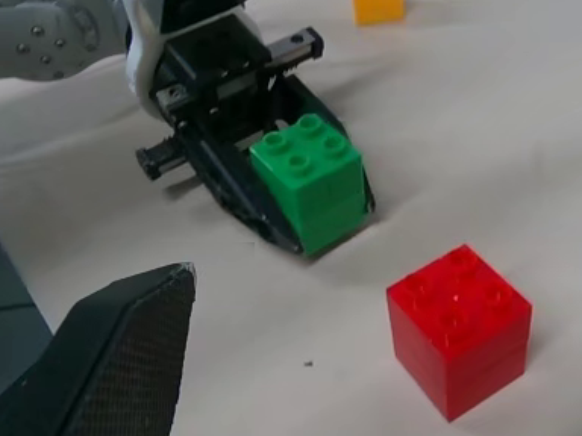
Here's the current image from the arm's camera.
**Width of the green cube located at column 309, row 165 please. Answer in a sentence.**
The green cube located at column 309, row 165 has a width of 1.4 inches.

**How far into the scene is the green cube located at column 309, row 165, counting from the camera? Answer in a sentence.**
From where the picture was taken, the green cube located at column 309, row 165 is about 8.3 inches away.

